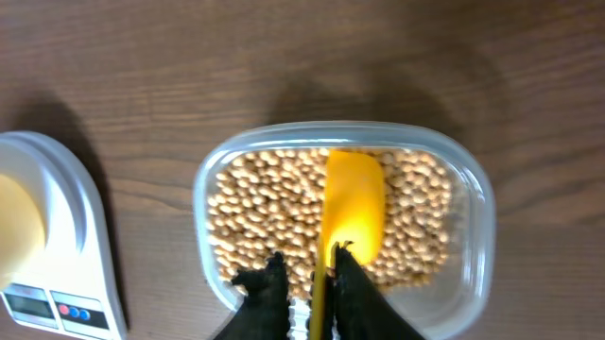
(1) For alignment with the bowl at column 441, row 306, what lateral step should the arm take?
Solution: 3.1 inches to the right or so.
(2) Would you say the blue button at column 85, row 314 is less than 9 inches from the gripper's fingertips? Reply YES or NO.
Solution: NO
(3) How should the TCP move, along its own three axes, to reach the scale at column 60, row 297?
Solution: Approximately 9.8 inches to the left, 7.2 inches down and 6.2 inches forward.
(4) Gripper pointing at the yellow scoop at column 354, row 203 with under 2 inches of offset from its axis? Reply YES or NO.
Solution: YES
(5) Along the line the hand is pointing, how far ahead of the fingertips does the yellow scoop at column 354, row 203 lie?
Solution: 2.7 inches more.
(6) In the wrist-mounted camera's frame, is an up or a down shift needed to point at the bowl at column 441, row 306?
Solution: Needs to go down.
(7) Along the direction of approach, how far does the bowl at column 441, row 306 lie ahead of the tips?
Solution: That'd be 2.0 inches.
